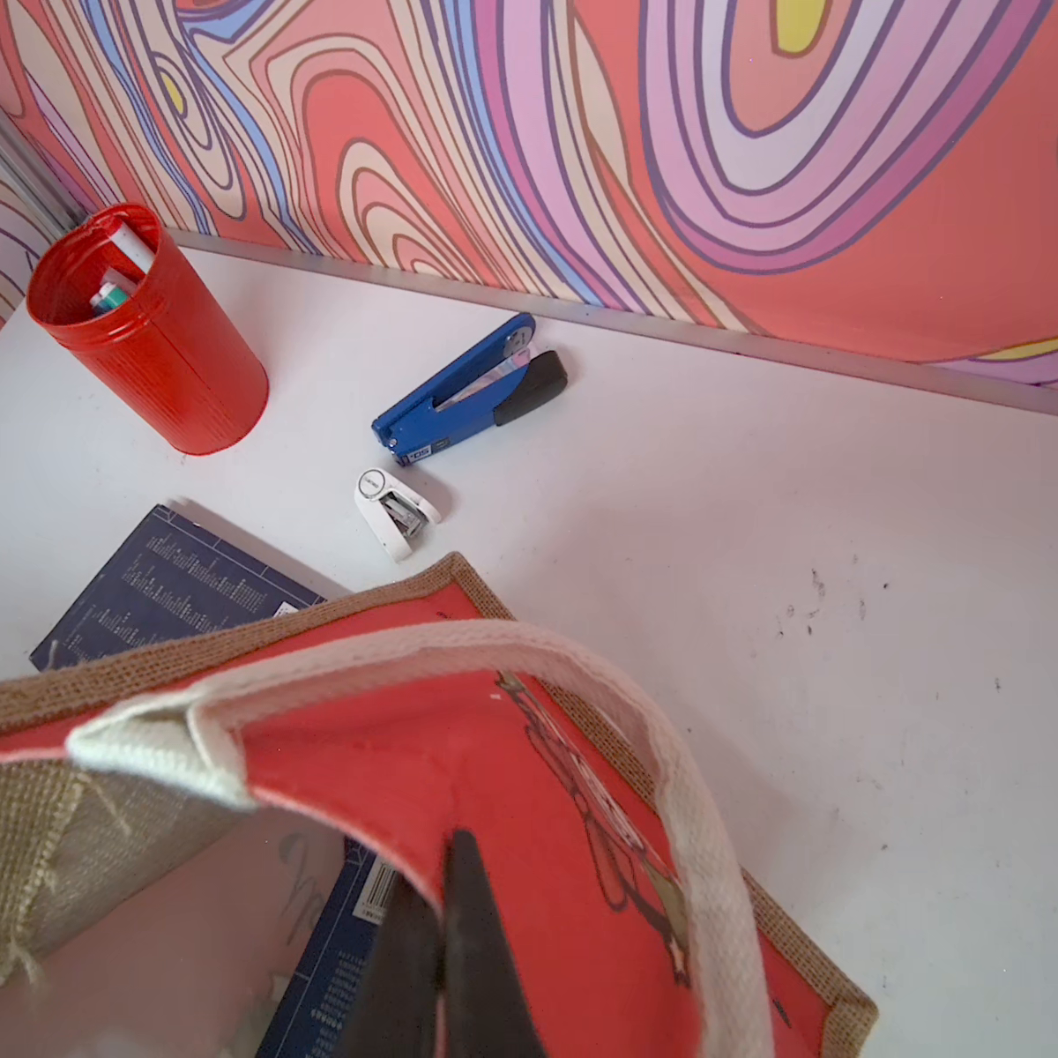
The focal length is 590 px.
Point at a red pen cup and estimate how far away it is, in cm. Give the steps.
Position in the image: (167, 350)
Opposite edges: (97, 377), (211, 295)
Apparent size = sqrt((211 - 97)^2 + (377 - 295)^2) = 140 px
Real size: about 9.9 cm
Depth = focal length * real size / apparent size = 590 * 9.9 / 140 = 41.7 cm
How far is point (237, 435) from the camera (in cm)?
51.8
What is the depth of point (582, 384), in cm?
47.9
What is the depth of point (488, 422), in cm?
47.3
